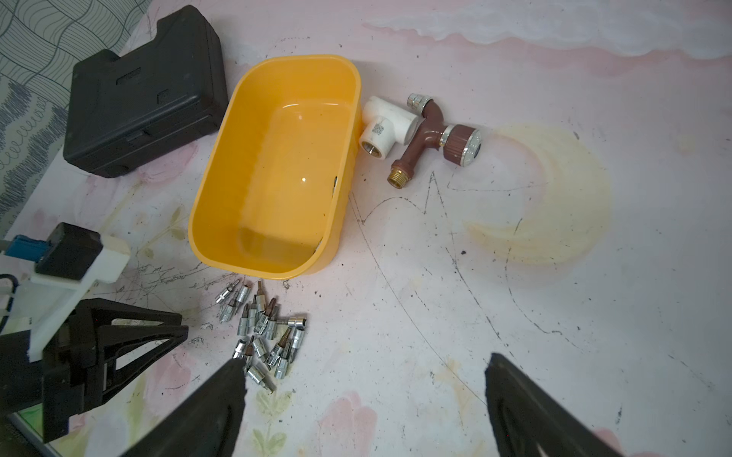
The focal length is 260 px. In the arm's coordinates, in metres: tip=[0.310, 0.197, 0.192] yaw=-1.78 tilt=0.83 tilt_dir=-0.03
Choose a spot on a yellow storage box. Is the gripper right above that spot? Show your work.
Yellow storage box: at (222, 158)
Spot straight below the gripper: (397, 341)
Gap right in the picture ≈ -0.194 m
Gap up in the picture ≈ 0.185 m
Picture right, in the arm's axes = (cos(yaw), sin(yaw)) = (cos(-1.78), sin(-1.78)) = (-0.208, -0.978)
Picture up, in the arm's axes = (-sin(yaw), cos(yaw)) = (0.978, -0.208)
Move = gap right × picture right + gap up × picture up = -0.194 × (-0.208, -0.978) + 0.185 × (0.978, -0.208) = (0.221, 0.151) m
Goal = tip + move = (0.310, 0.197) + (0.221, 0.151) = (0.531, 0.348) m
Distance to move = √(0.221² + 0.151²) = 0.268 m
Lined up (within 0.02 m)? 0.268 ≥ 0.02, so no
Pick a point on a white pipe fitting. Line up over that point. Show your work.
White pipe fitting: at (386, 127)
Spot straight below the gripper: (397, 341)
Gap right in the picture ≈ -0.001 m
Gap up in the picture ≈ 0.211 m
Picture right, in the arm's axes = (cos(yaw), sin(yaw)) = (cos(-1.78), sin(-1.78)) = (-0.208, -0.978)
Picture up, in the arm's axes = (-sin(yaw), cos(yaw)) = (0.978, -0.208)
Move = gap right × picture right + gap up × picture up = -0.001 × (-0.208, -0.978) + 0.211 × (0.978, -0.208) = (0.207, -0.043) m
Goal = tip + move = (0.310, 0.197) + (0.207, -0.043) = (0.517, 0.154) m
Distance to move = √(0.207² + (-0.043)²) = 0.211 m
Already lined up (within 0.02 m)? 0.211 ≥ 0.02, so no
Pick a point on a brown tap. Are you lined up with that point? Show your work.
Brown tap: at (432, 130)
Spot straight below the gripper: (397, 341)
Gap right in the picture ≈ 0.050 m
Gap up in the picture ≈ 0.206 m
Picture right, in the arm's axes = (cos(yaw), sin(yaw)) = (cos(-1.78), sin(-1.78)) = (-0.208, -0.978)
Picture up, in the arm's axes = (-sin(yaw), cos(yaw)) = (0.978, -0.208)
Move = gap right × picture right + gap up × picture up = 0.050 × (-0.208, -0.978) + 0.206 × (0.978, -0.208) = (0.191, -0.092) m
Goal = tip + move = (0.310, 0.197) + (0.191, -0.092) = (0.501, 0.105) m
Distance to move = √(0.191² + (-0.092)²) = 0.212 m
Lined up (within 0.02 m)? 0.212 ≥ 0.02, so no
